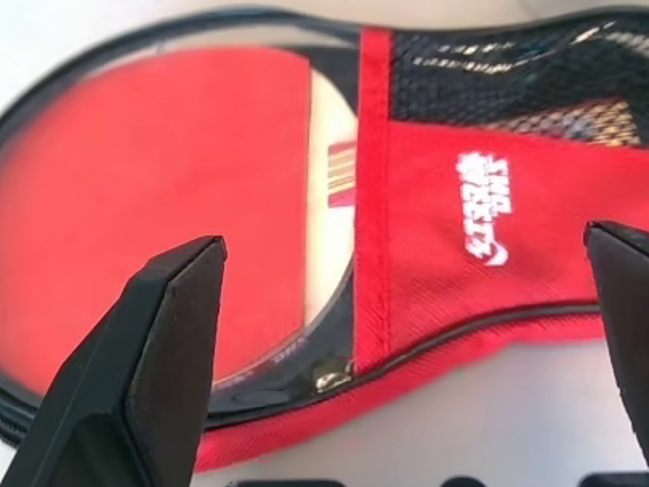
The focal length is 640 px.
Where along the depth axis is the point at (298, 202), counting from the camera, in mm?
Approximately 229 millimeters.
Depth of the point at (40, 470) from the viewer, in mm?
The point at (40, 470) sits about 72 millimeters away.
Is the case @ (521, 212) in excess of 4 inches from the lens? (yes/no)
Yes.
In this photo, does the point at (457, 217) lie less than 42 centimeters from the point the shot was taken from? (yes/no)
Yes.
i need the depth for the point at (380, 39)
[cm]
It's about 24.6 centimeters away.
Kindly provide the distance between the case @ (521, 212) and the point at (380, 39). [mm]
Around 95 millimeters.
